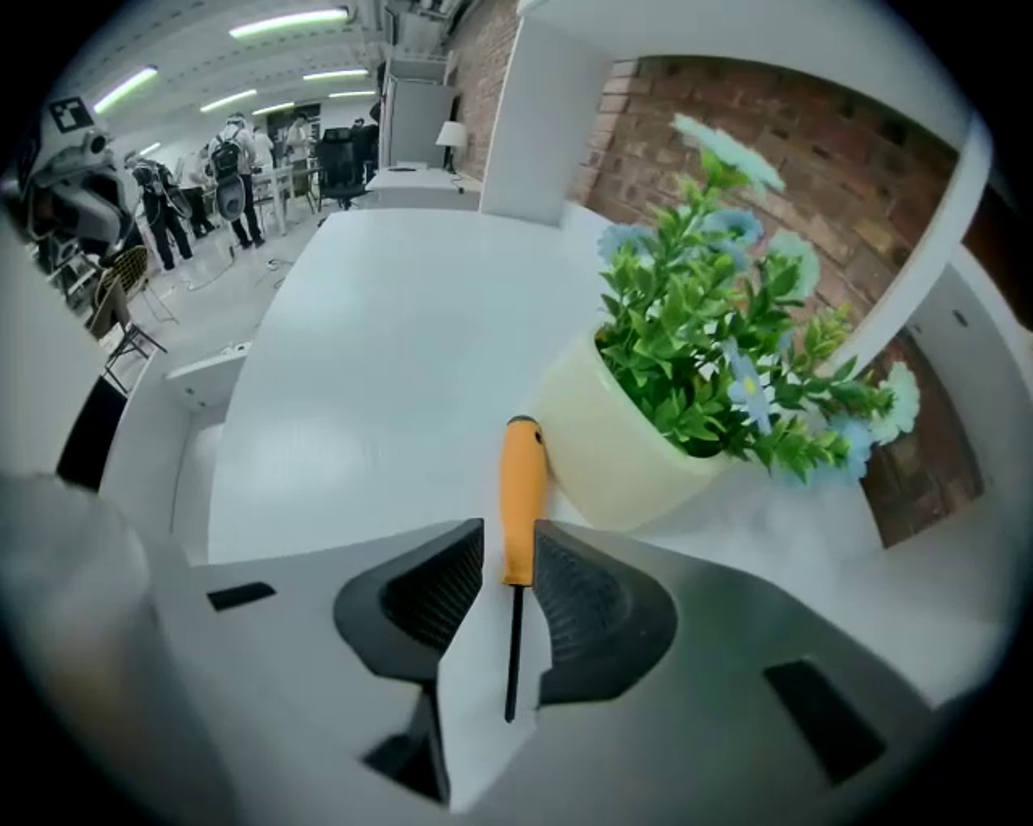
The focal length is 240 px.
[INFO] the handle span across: 2.5 cm
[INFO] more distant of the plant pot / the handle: the handle
